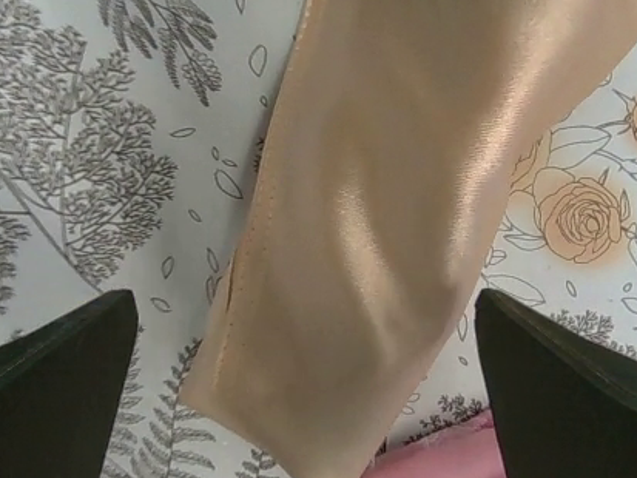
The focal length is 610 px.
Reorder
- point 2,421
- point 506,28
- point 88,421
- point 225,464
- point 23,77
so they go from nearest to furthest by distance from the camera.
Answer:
point 2,421 → point 88,421 → point 506,28 → point 23,77 → point 225,464

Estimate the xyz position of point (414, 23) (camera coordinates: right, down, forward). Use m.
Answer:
(0.025, -0.056, 0.157)

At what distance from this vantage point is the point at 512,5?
142mm

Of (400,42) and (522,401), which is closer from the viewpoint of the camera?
(522,401)

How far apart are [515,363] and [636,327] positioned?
10.2 centimetres

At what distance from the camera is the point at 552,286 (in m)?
0.197

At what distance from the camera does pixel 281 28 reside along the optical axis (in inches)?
7.13

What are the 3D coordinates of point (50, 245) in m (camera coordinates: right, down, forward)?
(-0.084, 0.002, 0.187)

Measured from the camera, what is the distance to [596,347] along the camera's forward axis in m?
0.105

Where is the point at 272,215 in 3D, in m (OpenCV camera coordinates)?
(-0.014, -0.007, 0.178)

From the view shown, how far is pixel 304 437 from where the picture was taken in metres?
0.173

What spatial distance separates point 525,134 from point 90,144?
4.93 inches

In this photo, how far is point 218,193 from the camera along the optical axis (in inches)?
7.37

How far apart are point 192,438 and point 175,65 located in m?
0.119

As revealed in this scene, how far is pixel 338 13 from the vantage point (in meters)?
0.179

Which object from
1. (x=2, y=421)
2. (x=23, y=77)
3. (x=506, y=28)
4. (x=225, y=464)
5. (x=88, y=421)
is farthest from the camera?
(x=225, y=464)

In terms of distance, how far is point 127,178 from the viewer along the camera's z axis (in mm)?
185

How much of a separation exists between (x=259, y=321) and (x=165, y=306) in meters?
0.034

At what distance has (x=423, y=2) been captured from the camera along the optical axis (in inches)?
6.12

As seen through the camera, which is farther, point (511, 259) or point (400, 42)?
point (511, 259)

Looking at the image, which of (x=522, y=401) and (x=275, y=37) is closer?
(x=522, y=401)
